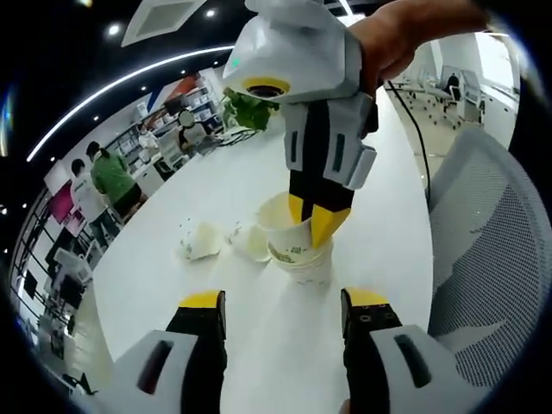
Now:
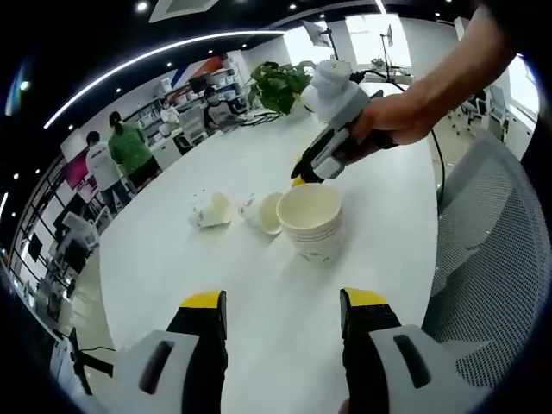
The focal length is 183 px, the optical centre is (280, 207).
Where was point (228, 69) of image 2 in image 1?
[202, 88]
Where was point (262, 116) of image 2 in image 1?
[239, 134]
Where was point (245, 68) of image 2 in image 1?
[218, 86]
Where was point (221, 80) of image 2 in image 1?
[195, 100]
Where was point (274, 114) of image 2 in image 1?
[251, 131]
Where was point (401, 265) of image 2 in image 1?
[398, 274]
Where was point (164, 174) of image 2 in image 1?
[149, 202]
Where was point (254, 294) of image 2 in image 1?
[253, 324]
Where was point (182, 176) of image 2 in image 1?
[166, 205]
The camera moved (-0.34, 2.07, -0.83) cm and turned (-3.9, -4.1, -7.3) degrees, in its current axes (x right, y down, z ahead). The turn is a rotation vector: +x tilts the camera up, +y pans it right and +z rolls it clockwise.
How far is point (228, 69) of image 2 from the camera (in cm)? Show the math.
In image 1: (202, 88)
Lens distortion: too large to triangulate
Depth by eye ~ 460.9 cm
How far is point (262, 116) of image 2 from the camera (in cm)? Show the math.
In image 1: (239, 134)
Lens distortion: too large to triangulate
Depth by eye ~ 103.6 cm
